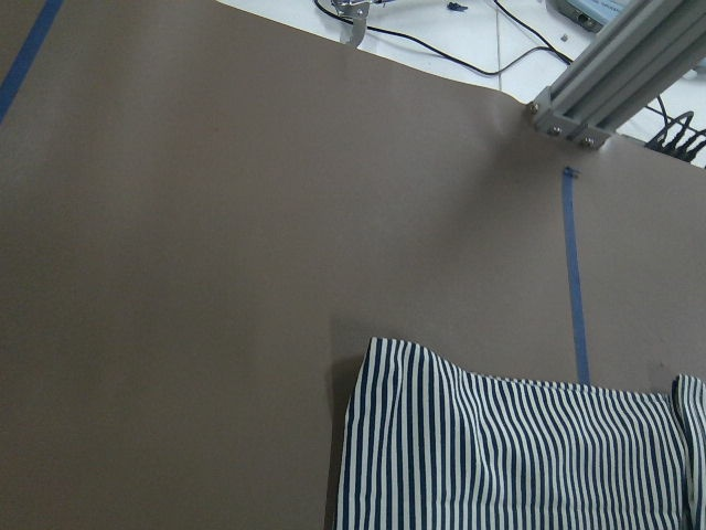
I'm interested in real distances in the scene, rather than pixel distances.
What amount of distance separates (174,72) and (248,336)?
7.43 inches

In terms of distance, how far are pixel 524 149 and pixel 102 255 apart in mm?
327

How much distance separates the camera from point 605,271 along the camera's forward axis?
1.310 ft

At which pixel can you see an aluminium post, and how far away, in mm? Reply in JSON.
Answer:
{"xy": [618, 78], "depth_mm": 383}

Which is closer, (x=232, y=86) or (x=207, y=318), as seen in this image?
(x=207, y=318)

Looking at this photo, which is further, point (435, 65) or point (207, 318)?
point (435, 65)

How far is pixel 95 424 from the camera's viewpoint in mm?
250

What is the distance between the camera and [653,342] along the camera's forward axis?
0.388m

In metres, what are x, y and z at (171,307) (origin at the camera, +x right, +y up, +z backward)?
(-0.101, -0.022, -0.284)

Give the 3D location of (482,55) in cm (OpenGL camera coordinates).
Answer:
(15.4, 25.4, -61.4)

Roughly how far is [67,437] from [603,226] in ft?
1.311

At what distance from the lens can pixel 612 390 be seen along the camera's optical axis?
1.178 feet

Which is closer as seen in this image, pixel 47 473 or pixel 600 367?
pixel 47 473

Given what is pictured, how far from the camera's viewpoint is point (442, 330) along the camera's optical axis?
333 millimetres

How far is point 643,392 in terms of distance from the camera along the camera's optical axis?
0.367 m

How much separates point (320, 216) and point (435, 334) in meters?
0.106

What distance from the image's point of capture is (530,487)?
0.303 metres

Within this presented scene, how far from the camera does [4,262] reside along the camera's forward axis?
0.266 m
